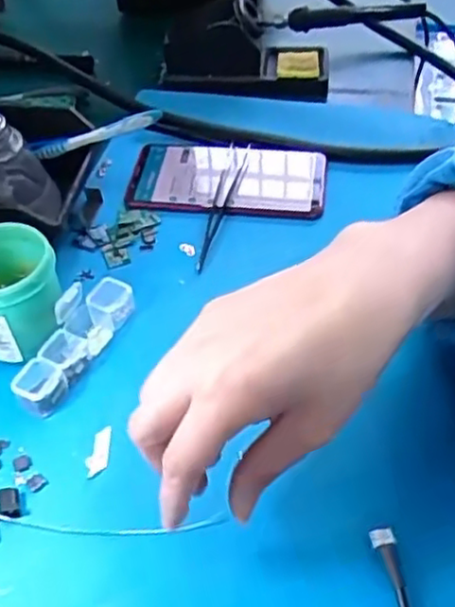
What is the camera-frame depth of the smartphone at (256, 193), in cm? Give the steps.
Opposite edges: (131, 174), (325, 186)
Physical size across the line of sight: about 15.2 cm
Apparent size = sqrt((325 - 131)^2 + (186 - 174)^2) = 194 px
Focal length: about 680 px
Depth = focal length * physical size / apparent size = 680 * 15.2 / 194 = 53.3 cm
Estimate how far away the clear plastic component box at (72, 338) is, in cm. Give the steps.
Opposite edges: (125, 282), (24, 407)
Physical size across the line of sight: about 9.8 cm
Apparent size = sqrt((125 - 24)^2 + (407 - 282)^2) = 161 px
Depth = focal length * physical size / apparent size = 680 * 9.8 / 161 = 41.4 cm
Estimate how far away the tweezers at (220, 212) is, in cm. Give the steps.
Opposite edges: (247, 151), (196, 266)
Physical size across the line of sight: about 9.3 cm
Apparent size = sqrt((247 - 196)^2 + (266 - 151)^2) = 126 px
Depth = focal length * physical size / apparent size = 680 * 9.3 / 126 = 50.2 cm
